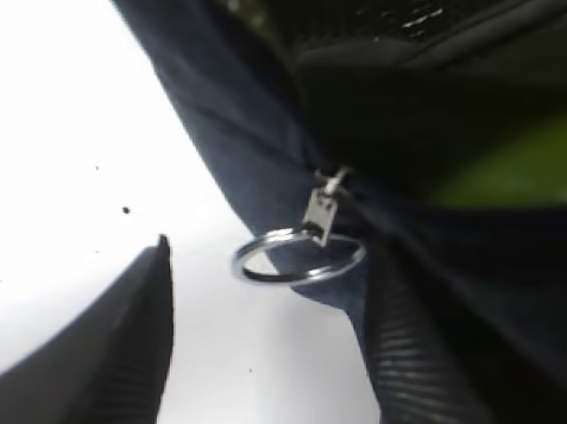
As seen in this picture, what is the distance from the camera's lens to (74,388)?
7.2cm

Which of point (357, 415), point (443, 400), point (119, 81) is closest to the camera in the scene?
point (443, 400)

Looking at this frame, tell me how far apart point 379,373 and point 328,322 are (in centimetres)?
9.3

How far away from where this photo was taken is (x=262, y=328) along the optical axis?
0.685ft

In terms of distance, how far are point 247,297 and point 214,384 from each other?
31 millimetres

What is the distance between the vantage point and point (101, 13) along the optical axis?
27.3cm

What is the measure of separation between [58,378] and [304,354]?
13.7 cm

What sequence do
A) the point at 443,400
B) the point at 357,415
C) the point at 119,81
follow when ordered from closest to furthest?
the point at 443,400
the point at 357,415
the point at 119,81

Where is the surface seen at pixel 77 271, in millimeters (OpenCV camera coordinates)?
(-78, 22, 224)

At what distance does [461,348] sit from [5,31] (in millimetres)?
269

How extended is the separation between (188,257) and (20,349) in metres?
0.067

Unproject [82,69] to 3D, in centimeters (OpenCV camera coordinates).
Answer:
(-9.1, -6.5, 26.1)

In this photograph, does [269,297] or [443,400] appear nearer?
[443,400]

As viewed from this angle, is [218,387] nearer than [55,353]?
No

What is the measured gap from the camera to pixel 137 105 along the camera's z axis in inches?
9.86

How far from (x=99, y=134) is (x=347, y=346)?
0.134 meters

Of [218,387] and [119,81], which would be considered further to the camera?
[119,81]

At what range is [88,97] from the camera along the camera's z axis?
255 mm

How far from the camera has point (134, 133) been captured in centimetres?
24.5

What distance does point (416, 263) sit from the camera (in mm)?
108

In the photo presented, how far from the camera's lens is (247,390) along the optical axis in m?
0.201

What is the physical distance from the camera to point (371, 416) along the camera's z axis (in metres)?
0.195

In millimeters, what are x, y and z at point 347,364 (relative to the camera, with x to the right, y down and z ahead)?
(21, 51, 202)
